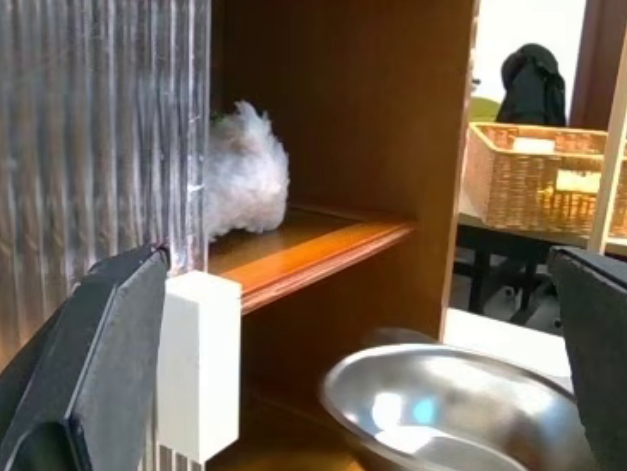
Distance of the surface at (581, 334) from the lens (cm)? Roughly is fine. -> 10 cm
Which one is less deep in the scene, the wicker basket at pixel (566, 174) or the surface at (177, 296)? -> the surface at (177, 296)
What is the depth value of the surface at (387, 219) (cm)? Roughly is fine. -> 45 cm
The surface at (578, 299) is it farther from camera than the surface at (612, 148)? Write 1 for yes and 0 for no. -> 0
what is distance between the surface at (387, 219) and the surface at (177, 296)
Answer in cm. Roughly is fine. -> 26 cm
Camera-to-surface at (83, 214) range (cm)? Roughly is fine. -> 21 cm
Give me the depth of the surface at (182, 329). Answer in cm. Roughly is fine. -> 22 cm
